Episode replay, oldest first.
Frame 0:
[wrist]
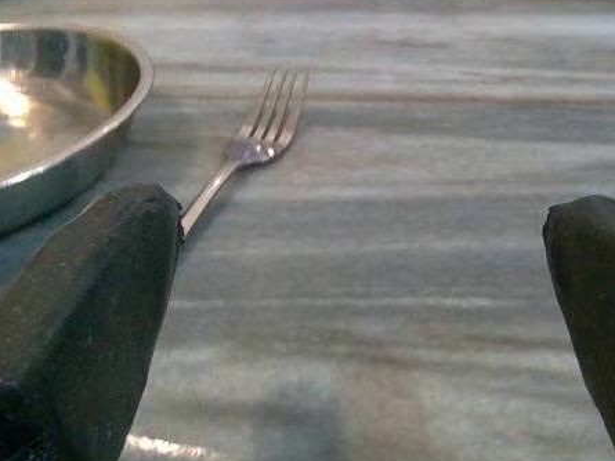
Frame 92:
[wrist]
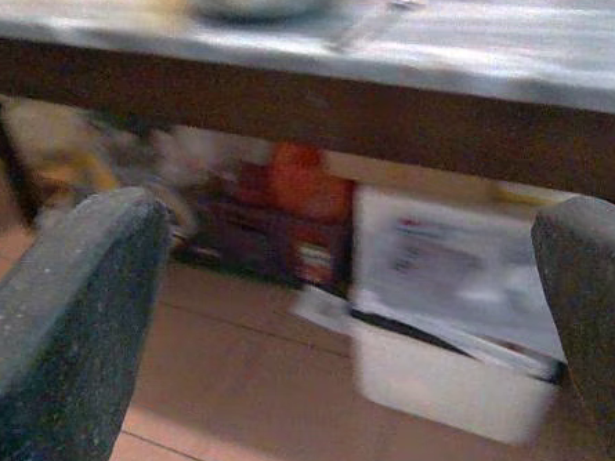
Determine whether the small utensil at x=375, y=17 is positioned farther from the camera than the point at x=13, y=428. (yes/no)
Yes

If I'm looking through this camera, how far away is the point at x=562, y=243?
89 mm

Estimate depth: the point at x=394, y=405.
942 mm

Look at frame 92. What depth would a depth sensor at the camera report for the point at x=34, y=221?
1208 mm

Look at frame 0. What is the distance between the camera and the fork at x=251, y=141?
219 mm

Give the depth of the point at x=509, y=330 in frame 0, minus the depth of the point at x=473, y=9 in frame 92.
-292 mm

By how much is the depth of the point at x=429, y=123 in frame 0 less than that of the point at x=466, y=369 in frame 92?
588 mm

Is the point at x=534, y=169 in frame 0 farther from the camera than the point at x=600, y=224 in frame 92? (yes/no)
Yes

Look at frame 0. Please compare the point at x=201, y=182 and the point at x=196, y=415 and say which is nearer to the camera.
The point at x=196, y=415

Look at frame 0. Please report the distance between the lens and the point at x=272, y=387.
133 mm

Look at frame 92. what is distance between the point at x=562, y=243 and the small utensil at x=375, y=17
375 mm

